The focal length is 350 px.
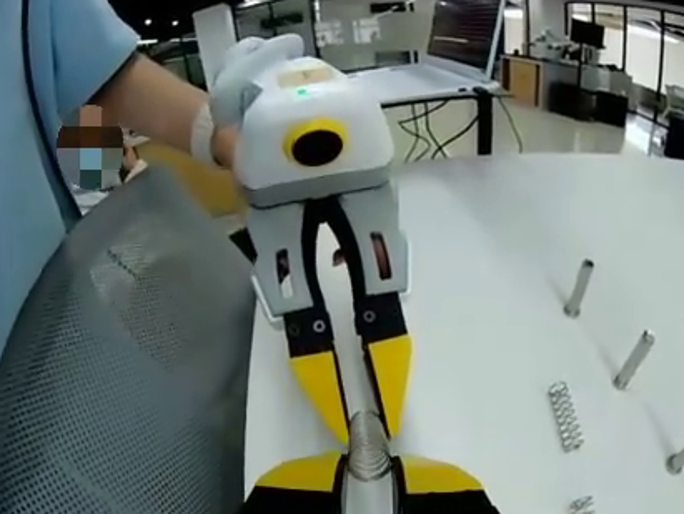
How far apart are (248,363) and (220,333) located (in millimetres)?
40

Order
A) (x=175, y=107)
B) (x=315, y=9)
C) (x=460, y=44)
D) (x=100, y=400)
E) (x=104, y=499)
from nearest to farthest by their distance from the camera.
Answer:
1. (x=104, y=499)
2. (x=100, y=400)
3. (x=175, y=107)
4. (x=460, y=44)
5. (x=315, y=9)

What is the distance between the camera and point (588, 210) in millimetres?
421

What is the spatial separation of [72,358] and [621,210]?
2.164ft

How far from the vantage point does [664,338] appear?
224mm

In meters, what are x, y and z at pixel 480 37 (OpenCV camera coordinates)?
(0.212, -0.365, 0.461)

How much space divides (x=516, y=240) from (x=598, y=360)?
0.184m

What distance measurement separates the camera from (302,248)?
0.588 feet

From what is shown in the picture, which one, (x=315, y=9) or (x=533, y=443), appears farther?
(x=315, y=9)

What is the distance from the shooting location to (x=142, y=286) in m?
0.252

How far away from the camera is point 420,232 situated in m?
0.419

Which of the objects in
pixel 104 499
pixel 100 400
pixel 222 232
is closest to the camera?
pixel 104 499

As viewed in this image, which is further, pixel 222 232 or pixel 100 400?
pixel 222 232

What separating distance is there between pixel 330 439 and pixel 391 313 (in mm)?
119

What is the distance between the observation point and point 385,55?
506.0 centimetres

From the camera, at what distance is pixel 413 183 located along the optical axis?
21.14 inches

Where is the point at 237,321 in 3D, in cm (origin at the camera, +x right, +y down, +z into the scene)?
(-10.3, 6.1, 33.1)

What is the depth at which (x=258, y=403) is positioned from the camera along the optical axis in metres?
0.253

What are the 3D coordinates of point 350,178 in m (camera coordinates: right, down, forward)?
(0.004, -0.039, 0.173)

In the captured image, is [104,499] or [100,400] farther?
[100,400]

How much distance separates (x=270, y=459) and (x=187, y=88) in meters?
0.285

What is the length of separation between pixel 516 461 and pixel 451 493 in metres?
0.154

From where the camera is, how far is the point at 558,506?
0.146m
